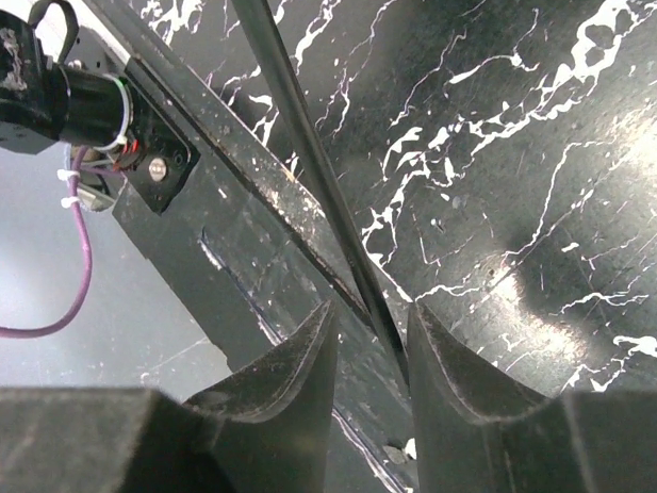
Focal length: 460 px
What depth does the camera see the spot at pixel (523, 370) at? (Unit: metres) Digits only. 0.255
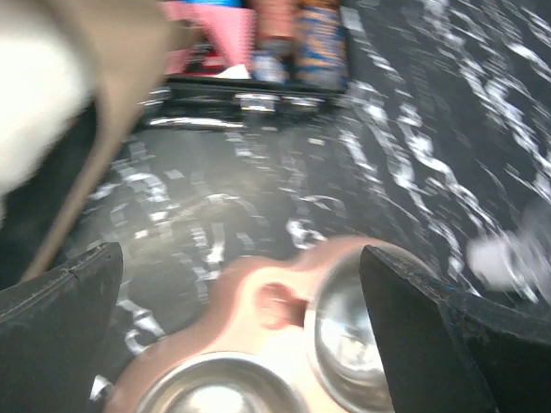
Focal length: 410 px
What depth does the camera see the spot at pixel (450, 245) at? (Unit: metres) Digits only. 0.429
